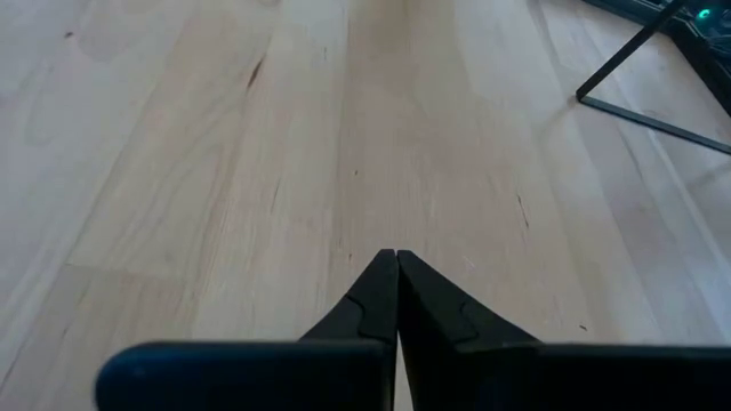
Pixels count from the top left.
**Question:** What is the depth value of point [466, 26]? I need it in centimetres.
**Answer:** 31.5

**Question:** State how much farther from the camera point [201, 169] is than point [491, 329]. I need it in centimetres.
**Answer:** 10.3

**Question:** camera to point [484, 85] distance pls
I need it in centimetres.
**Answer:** 27.6

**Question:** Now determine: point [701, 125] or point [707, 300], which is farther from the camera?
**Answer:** point [701, 125]

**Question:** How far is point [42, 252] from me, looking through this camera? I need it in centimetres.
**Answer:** 12.9

